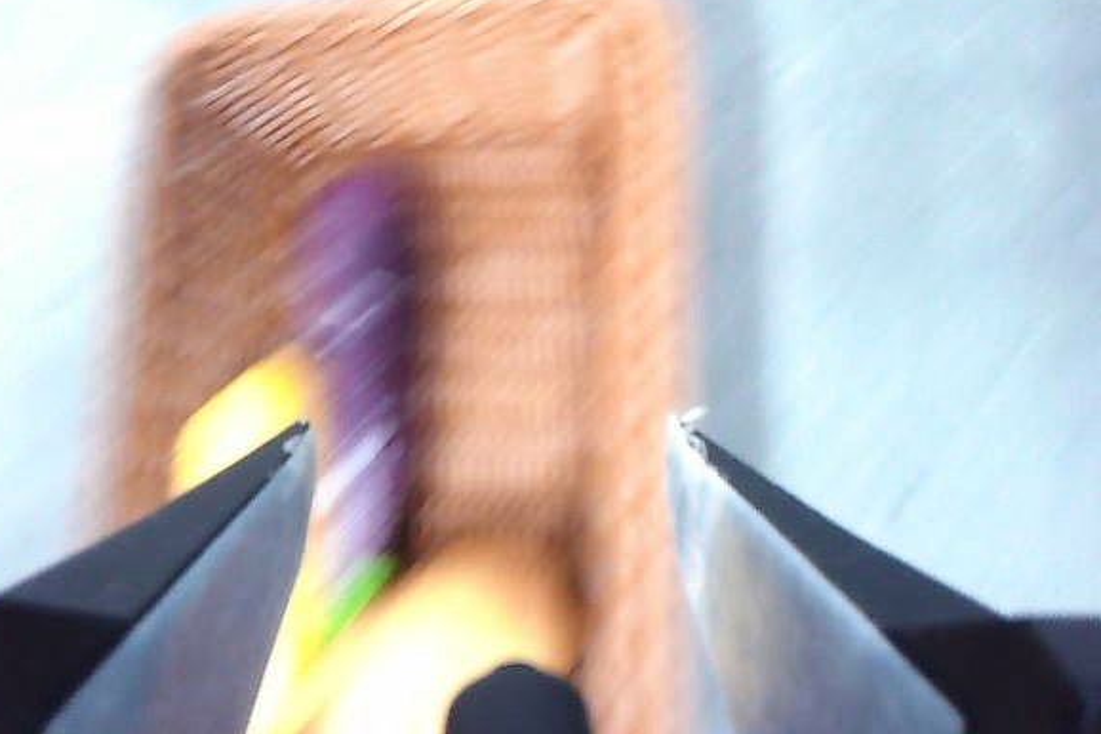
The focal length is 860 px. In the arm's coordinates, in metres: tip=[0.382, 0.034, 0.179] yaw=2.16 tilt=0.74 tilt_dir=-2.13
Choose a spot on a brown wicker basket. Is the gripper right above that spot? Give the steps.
Brown wicker basket: at (522, 88)
Where the gripper would land: (641, 480)
Gap right in the picture: about -0.041 m
Gap up in the picture: about 0.135 m
Picture right, in the arm's axes = (cos(yaw), sin(yaw)) = (cos(2.16), sin(2.16)) = (-0.556, 0.831)
Picture up, in the arm's axes = (-sin(yaw), cos(yaw)) = (-0.831, -0.556)
Move = gap right * picture right + gap up * picture up = -0.041 * (-0.556, 0.831) + 0.135 * (-0.831, -0.556) = (-0.089, -0.109) m
New position = tip + move = (0.382, 0.034) + (-0.089, -0.109) = (0.293, -0.075) m
Length of the move = sqrt((-0.089)^2 + (-0.109)^2) = 0.141 m
Lined up (within 0.02 m)? 0.141 >= 0.02, so no
